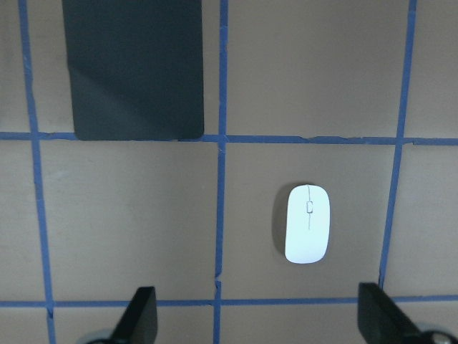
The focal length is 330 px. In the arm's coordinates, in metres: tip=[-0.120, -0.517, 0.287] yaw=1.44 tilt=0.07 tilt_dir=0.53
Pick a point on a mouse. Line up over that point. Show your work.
Mouse: at (309, 208)
Where the gripper would land: (230, 183)
Offset right in the image ≈ 0.103 m
Offset up in the image ≈ -0.033 m
Image right, in the arm's axes = (cos(yaw), sin(yaw)) = (cos(1.44), sin(1.44)) = (0.130, 0.991)
Image up, in the arm's axes = (-sin(yaw), cos(yaw)) = (-0.991, 0.130)
Move = offset right × image right + offset up × image up = 0.103 × (0.130, 0.991) + (-0.033) × (-0.991, 0.130) = (0.046, 0.098) m
Target = tip + move = (-0.120, -0.517) + (0.046, 0.098) = (-0.074, -0.419) m
Length of the move = √(0.046² + 0.098²) = 0.108 m
Lined up before the move (within 0.02 m)? 0.108 ≥ 0.02, so no
